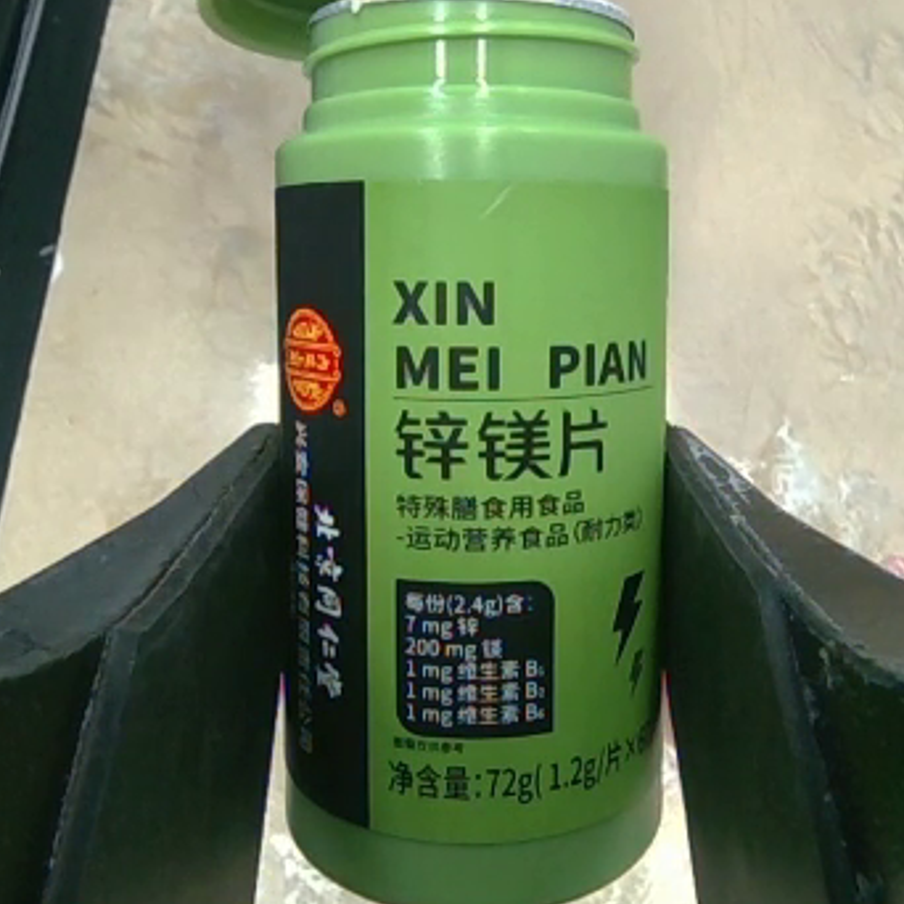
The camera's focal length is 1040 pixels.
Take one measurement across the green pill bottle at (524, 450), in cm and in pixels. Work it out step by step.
Real span ≈ 4.4 cm
Endpoints: (286, 450), (662, 450)
Apparent span = 662 - 286 = 376 px
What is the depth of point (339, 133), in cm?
11.3
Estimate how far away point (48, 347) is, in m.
0.378
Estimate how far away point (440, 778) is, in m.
0.111
